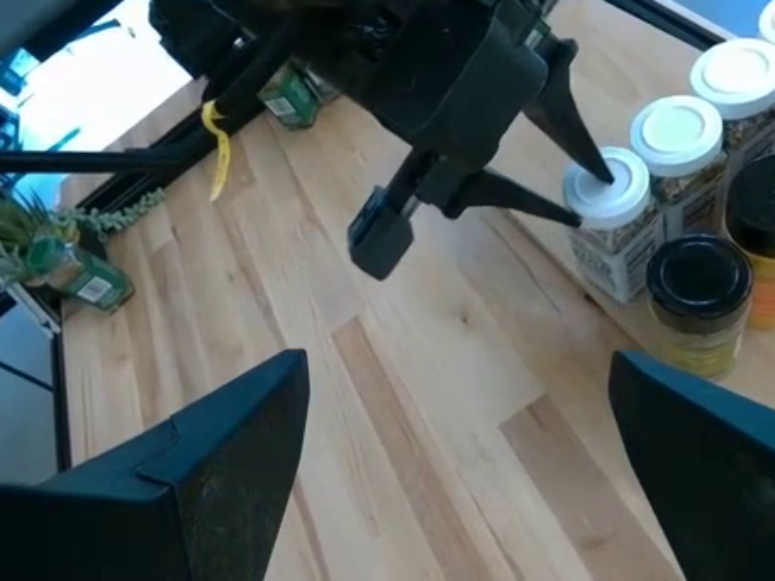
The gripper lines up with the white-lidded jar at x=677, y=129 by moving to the right.
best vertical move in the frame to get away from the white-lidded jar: down
